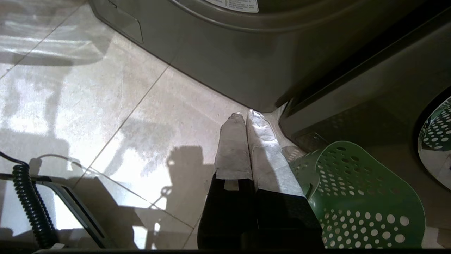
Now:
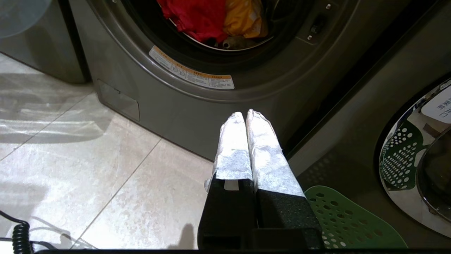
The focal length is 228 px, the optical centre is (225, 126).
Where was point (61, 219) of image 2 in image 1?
[69, 148]
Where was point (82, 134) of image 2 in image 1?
[80, 56]
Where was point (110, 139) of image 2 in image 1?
[111, 64]
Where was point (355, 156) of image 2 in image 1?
[395, 111]
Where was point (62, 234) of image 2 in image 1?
[72, 162]
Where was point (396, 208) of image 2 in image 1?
[421, 168]
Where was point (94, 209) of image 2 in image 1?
[101, 140]
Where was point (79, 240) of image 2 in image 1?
[90, 168]
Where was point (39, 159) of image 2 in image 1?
[37, 83]
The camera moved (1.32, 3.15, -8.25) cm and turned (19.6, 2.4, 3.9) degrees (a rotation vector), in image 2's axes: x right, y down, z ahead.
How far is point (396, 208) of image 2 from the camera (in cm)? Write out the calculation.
In image 1: (421, 168)
Lens distortion: small
Corrected for the turn = (421, 168) rotated by (-19.6, -2.4, -3.9) degrees = (432, 239)
Shift in x = 432 - 396 = 36 px
Pixels from centre = 432 - 225 = 207 px
Depth = (focal length * move right - pixels from centre * move ahead) / shift = (228 * 1.32 - 207 * (-8.25)) / 36 = (300.96 - (-1707.75)) / 36 = 2008.71 / 36 = 55.8 cm
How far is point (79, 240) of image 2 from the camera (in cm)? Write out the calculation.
In image 1: (90, 168)
Lens distortion: small
Corrected for the turn = (90, 168) rotated by (-19.6, -2.4, -3.9) degrees = (62, 272)
Shift in y = 272 - 240 = 32 px
Pixels from centre = 272 - 126 = 146 px
Depth = (focal length * move down - pixels from centre * move ahead) / shift = (228 * 3.15 - 146 * (-8.25)) / 32 = (718.2 - (-1204.5)) / 32 = 1922.7 / 32 = 60.1 cm
